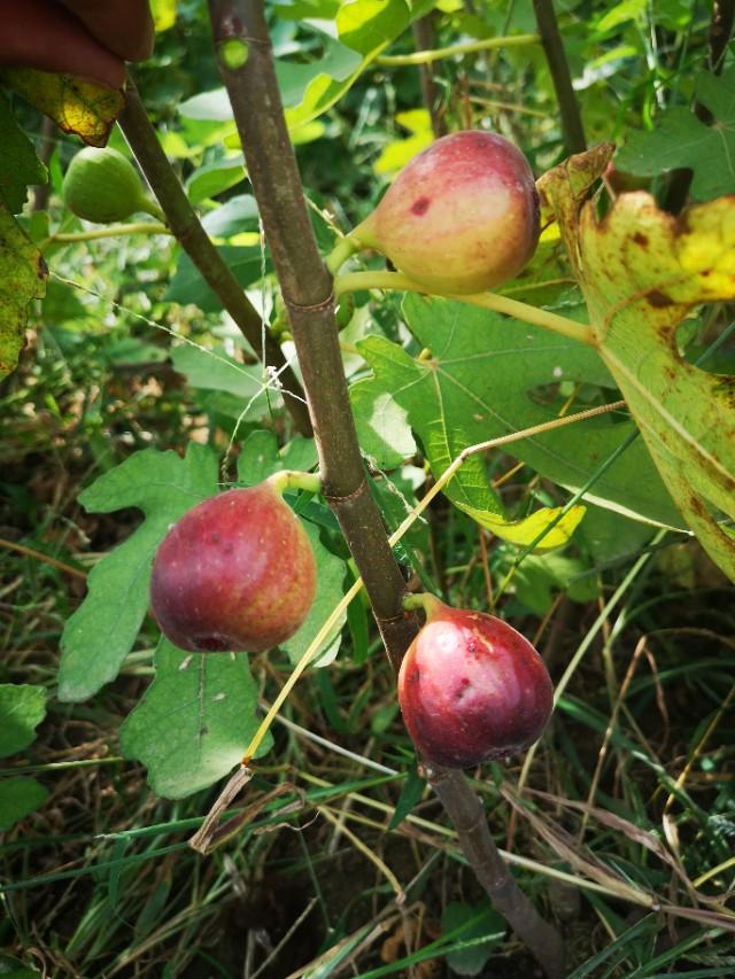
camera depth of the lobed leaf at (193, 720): 478 mm
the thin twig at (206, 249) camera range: 488 mm
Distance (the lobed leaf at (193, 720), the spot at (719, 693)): 235 mm
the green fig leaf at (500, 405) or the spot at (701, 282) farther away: the green fig leaf at (500, 405)
